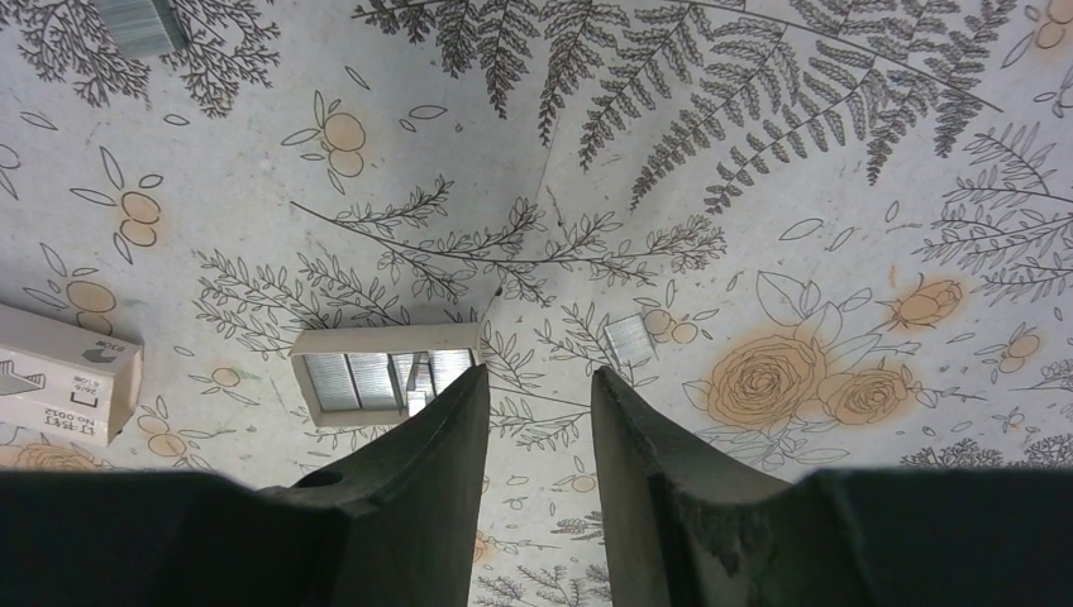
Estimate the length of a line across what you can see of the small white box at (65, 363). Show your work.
Physical size ~ 3.3 cm
Endpoints: (47, 431), (76, 327)
Apparent size = sqrt((76 - 47)**2 + (431 - 327)**2) = 108 px
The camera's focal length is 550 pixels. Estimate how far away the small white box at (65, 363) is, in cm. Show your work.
Depth = focal length * physical size / apparent size = 550 * 3.3 / 108 = 16.8 cm
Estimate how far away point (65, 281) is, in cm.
15.7
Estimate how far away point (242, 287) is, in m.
0.160
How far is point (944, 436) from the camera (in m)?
0.208
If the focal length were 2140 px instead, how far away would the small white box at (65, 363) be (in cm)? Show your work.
Depth = focal length * physical size / apparent size = 2140 * 3.3 / 108 = 65.4 cm
